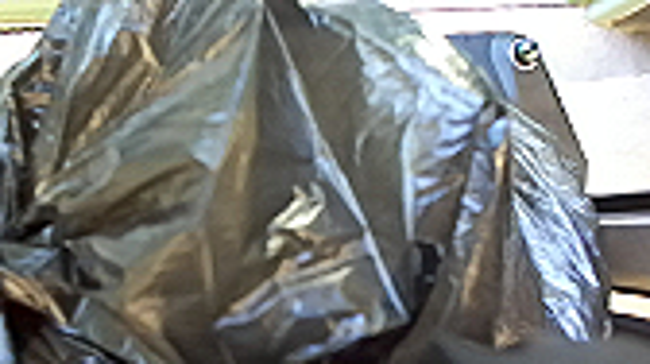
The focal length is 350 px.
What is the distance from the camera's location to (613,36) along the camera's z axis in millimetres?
1017

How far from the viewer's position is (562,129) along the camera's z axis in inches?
22.16

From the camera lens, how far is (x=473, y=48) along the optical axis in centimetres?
57.0

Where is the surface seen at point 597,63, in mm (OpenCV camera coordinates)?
(777, -336, 997)

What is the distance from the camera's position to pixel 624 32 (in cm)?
102.3

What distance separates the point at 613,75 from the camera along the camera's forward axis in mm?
995

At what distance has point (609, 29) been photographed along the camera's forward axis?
101.8 cm

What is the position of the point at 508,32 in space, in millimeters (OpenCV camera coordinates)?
(309, -250, 588)

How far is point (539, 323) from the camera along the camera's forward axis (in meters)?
0.14

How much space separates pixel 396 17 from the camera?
16.3 centimetres

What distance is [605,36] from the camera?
1015mm
